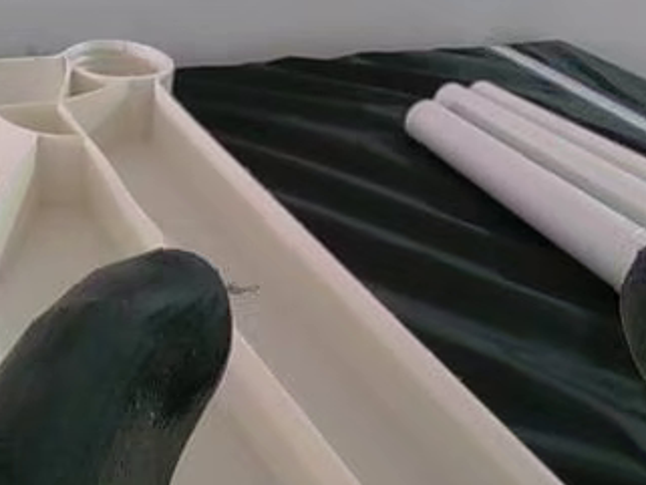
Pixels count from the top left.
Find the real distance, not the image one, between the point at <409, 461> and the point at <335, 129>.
~12.2in.
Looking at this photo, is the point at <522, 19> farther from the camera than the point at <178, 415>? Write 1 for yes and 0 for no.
1
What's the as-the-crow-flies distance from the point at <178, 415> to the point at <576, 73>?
~28.6in.
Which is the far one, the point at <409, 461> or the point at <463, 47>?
The point at <463, 47>.
